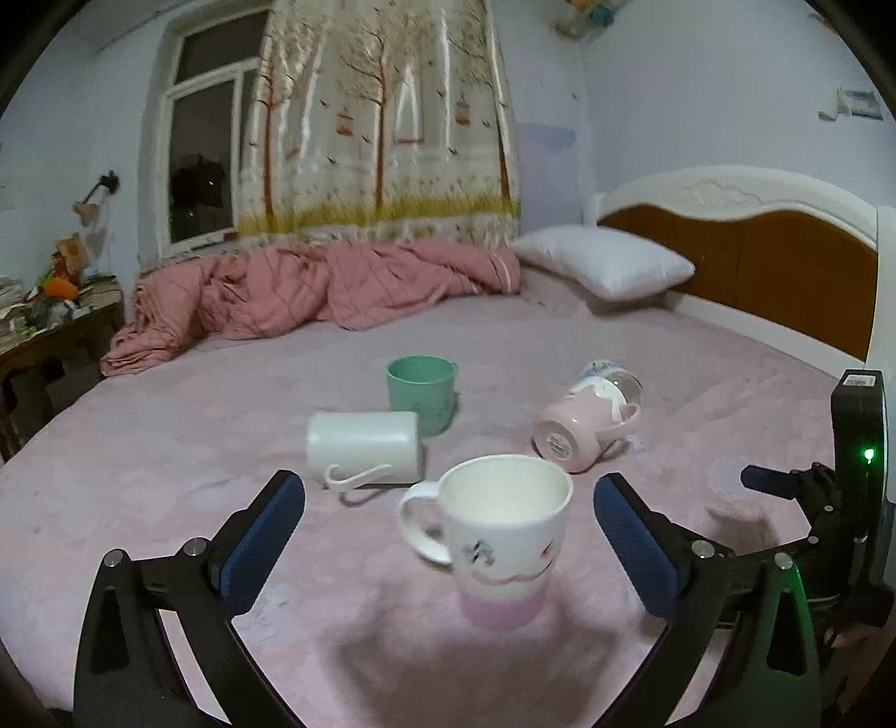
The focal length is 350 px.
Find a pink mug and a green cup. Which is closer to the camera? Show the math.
Pink mug: at (577, 431), depth ≈ 32.6 cm
Green cup: at (423, 392), depth ≈ 42.3 cm
Compare the depths: 32.6 < 42.3
Closer: pink mug
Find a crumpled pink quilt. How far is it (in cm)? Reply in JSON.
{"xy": [314, 296], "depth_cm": 103.8}
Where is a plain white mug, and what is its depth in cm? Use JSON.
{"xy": [364, 448], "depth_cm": 32.1}
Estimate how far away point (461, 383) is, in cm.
59.8
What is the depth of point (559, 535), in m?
0.168
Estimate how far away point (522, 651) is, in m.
0.163
